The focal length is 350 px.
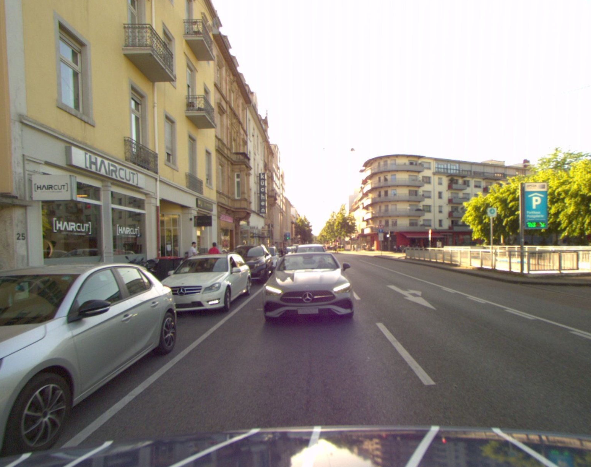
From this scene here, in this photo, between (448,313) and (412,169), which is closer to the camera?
(448,313)

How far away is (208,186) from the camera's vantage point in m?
22.4

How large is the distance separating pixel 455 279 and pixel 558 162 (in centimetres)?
4066

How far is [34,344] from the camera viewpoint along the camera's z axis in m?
2.99

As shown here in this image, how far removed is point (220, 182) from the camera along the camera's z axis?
82.6 feet

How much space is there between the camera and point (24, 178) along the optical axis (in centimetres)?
859

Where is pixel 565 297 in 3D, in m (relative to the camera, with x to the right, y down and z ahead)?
(8.33, 1.97, 10.06)

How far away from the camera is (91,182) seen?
37.2ft

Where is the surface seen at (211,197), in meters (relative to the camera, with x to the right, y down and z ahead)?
(-5.29, -2.25, 22.92)

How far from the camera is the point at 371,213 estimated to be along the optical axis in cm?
6744

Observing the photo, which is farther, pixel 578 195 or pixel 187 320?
pixel 578 195

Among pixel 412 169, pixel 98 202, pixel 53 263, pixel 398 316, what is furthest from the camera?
pixel 412 169

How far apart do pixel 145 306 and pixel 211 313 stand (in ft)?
10.7

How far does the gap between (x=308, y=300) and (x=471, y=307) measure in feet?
15.2

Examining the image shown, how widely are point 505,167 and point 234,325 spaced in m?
83.9

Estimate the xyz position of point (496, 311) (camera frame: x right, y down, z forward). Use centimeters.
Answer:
(480, 185, 786)

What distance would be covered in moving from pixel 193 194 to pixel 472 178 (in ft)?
223

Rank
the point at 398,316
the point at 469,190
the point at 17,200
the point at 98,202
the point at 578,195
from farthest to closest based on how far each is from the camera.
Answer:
1. the point at 469,190
2. the point at 578,195
3. the point at 98,202
4. the point at 17,200
5. the point at 398,316

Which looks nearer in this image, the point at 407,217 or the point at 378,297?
the point at 378,297

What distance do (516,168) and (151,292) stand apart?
89.1m

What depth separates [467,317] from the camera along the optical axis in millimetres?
7175

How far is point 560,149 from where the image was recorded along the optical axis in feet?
145

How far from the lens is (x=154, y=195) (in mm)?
15046
